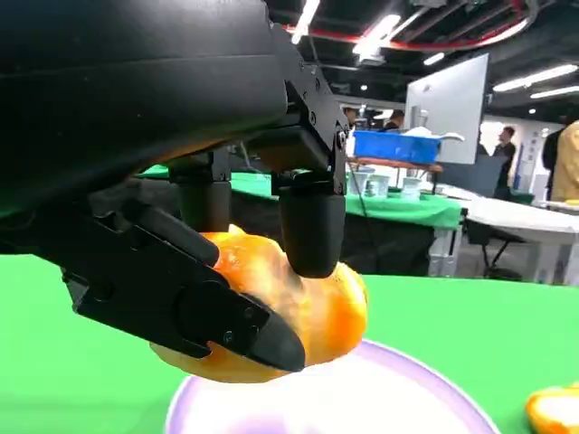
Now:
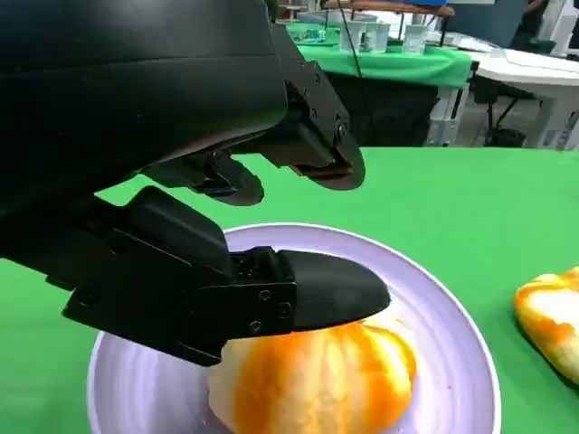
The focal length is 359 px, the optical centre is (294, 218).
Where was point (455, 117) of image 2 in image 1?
[452, 254]
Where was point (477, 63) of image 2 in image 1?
[466, 209]
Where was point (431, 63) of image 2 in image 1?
[426, 207]
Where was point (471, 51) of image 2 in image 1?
[460, 199]
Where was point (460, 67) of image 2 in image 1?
[452, 212]
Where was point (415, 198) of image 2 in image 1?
[425, 320]
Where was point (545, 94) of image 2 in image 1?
[532, 238]
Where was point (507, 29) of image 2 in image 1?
[489, 183]
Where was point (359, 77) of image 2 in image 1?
[365, 216]
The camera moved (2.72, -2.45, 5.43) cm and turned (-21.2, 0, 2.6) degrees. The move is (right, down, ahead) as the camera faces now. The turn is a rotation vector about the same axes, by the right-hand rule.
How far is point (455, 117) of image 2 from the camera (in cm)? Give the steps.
In image 1: (452, 254)
Lens distortion: small
With the camera's turn undone = (452, 254) rotated by (21.2, 0, -2.6) degrees = (456, 111)
Parallax in y = 111 − 117 = -6 px, too small to triangulate
Depth ≈ 86.4 cm
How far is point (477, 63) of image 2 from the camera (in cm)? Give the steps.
In image 1: (466, 209)
Lens distortion: small
With the camera's turn undone = (466, 209) rotated by (21.2, 0, -2.6) degrees = (477, 59)
Parallax in y = 59 − 63 = -4 px, too small to triangulate
Depth ≈ 81.8 cm
